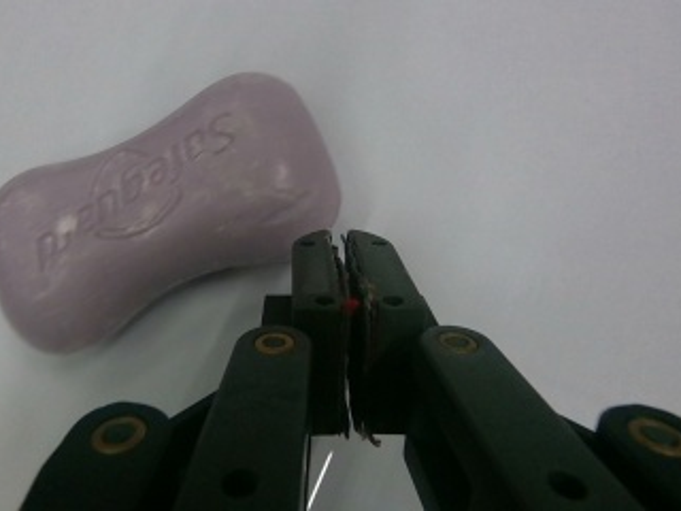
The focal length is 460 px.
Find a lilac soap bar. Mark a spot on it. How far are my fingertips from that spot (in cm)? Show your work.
Where the fingertips would meet: pixel (335, 286), depth ≈ 11.4 cm
Lilac soap bar: pixel (164, 209), depth ≈ 11.1 cm
Ahead = object depth − fingertip depth = 11.1 − 11.4 = -0.3 cm
Right of the fingertips ≈ -4.1 cm
Down from the fingertips ≈ -1.9 cm
Straight-line distance = √(ahead² + right² + down²) = √((-0.3)² + (-4.1)² + (-1.9)²) = 4.5 cm
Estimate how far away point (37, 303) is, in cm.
11.2
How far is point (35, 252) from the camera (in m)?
0.112
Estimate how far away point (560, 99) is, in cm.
13.3
